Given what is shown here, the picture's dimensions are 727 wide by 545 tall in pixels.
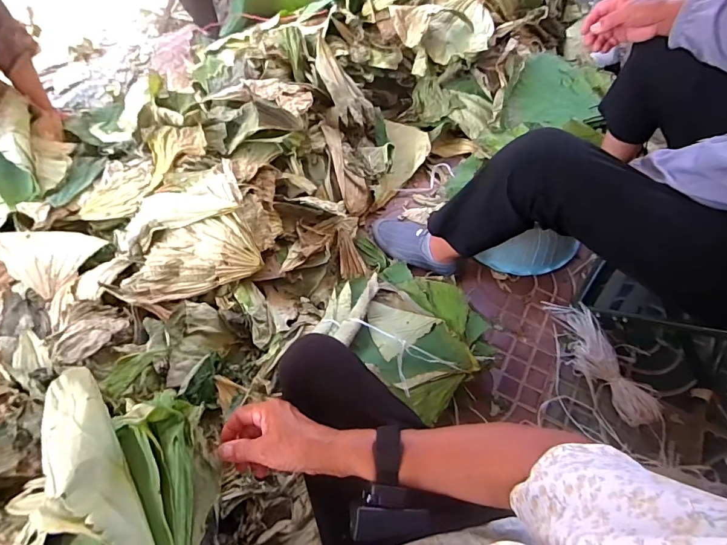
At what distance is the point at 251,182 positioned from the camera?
3.245ft

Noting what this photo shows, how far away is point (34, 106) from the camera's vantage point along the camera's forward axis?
123.0cm

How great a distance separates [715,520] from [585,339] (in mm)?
806

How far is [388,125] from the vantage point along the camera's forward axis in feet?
4.477

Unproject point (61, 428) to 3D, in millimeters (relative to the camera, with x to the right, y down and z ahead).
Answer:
(-305, 157, 432)

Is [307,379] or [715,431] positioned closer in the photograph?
[307,379]

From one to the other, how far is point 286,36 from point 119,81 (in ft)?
2.316

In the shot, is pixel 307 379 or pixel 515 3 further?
pixel 515 3

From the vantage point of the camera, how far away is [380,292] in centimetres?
96.8

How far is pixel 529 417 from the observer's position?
890 mm

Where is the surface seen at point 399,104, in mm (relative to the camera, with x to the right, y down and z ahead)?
(121, -563, 1404)

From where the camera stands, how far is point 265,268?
0.973 m

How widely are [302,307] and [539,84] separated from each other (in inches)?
38.66

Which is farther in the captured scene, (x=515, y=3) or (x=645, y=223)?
(x=515, y=3)

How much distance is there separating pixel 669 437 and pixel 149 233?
1.167 m

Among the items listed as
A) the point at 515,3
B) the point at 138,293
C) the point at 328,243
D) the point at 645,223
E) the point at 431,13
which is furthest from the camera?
the point at 515,3

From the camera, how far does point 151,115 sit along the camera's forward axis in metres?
1.140

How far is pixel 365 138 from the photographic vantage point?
4.363 feet

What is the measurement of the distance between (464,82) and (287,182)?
2.224 feet

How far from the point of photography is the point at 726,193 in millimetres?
575

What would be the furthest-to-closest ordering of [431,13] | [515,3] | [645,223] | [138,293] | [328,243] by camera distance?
[515,3] > [431,13] > [328,243] > [138,293] > [645,223]

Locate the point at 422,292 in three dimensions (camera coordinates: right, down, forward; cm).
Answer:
(13.9, 4.6, 97.5)

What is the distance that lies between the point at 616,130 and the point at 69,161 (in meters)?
1.451
